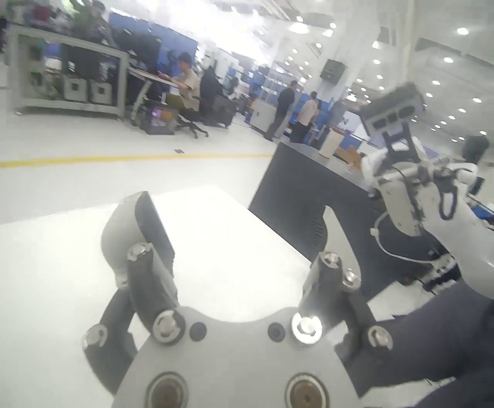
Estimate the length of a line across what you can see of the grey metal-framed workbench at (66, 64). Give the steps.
Physical size ≈ 82.6 cm
Edges: (64, 108), (68, 36)
Size in pixels = √((68 - 64)² + (108 - 36)²) = 72 px
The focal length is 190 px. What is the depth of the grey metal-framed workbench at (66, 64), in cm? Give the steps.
Distance = focal length · physical size / size in pixels = 190 · 82.6 / 72 = 218.0 cm
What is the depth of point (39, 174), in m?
1.360
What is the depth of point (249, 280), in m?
0.486
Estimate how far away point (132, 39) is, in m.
2.318
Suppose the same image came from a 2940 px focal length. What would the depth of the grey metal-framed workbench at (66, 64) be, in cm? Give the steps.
Distance = focal length · physical size / size in pixels = 2940 · 82.6 / 72 = 3372.8 cm
